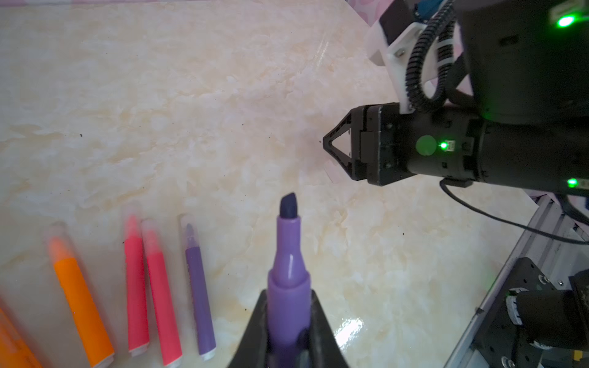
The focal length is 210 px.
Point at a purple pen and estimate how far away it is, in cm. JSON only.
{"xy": [283, 317], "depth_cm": 6.1}
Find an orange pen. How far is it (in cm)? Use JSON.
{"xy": [93, 334], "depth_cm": 17.8}
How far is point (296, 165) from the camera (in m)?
0.32
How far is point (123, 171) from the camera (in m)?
0.25
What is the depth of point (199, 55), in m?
0.36
